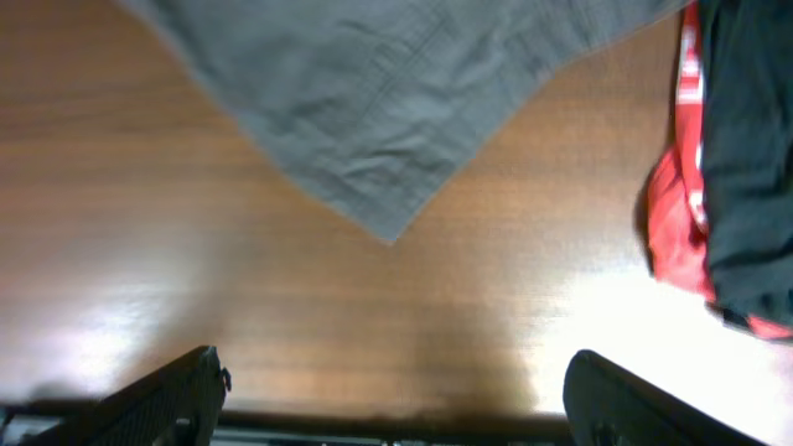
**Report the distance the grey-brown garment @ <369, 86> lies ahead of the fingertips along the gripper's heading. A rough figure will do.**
Around 31 centimetres to go.

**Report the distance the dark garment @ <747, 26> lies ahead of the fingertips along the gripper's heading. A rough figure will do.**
Around 27 centimetres to go.

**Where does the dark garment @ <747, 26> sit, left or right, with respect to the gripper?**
Looks like right.

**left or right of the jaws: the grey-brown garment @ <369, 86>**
I'd say left.

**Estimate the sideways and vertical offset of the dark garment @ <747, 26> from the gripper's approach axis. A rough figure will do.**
It's 27 centimetres to the right and 8 centimetres up in the gripper's frame.

